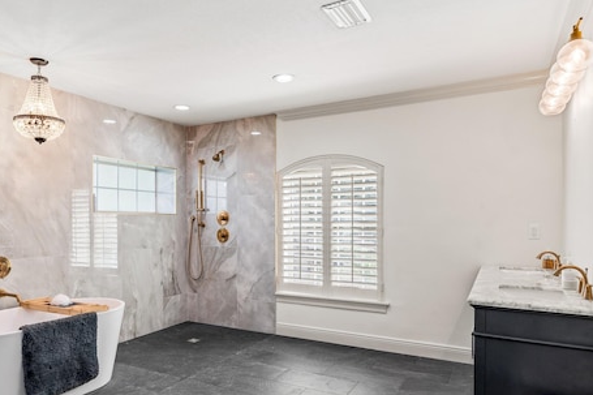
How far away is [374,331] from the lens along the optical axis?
439 centimetres

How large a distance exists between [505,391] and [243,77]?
2972 millimetres

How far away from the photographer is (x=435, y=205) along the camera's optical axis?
4215 millimetres

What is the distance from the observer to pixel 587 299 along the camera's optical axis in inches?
87.3

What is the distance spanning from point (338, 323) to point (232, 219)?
179 centimetres

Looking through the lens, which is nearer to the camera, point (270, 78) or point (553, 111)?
point (553, 111)

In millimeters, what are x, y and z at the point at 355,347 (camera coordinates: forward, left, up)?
(4440, -604, -1566)

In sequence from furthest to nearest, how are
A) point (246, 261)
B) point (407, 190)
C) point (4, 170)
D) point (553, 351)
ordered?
point (246, 261) → point (407, 190) → point (4, 170) → point (553, 351)

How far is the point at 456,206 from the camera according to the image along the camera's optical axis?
4131 millimetres

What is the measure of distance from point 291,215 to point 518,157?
7.46 ft

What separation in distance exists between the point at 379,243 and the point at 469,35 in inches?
81.1

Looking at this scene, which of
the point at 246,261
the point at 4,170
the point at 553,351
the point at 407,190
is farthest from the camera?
the point at 246,261

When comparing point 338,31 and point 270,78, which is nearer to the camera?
point 338,31

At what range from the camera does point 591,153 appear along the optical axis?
2584 mm

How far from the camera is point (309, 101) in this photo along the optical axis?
180 inches

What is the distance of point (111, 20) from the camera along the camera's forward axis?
2646mm

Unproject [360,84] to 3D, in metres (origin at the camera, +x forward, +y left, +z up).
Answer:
(4.03, -0.57, 1.02)

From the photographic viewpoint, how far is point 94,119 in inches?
171

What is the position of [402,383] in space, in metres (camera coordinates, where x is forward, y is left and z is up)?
(3.47, -0.85, -1.52)

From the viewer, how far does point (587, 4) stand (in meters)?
2.61

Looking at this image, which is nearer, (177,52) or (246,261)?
(177,52)

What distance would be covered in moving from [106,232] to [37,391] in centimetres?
197

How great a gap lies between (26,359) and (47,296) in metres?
1.17
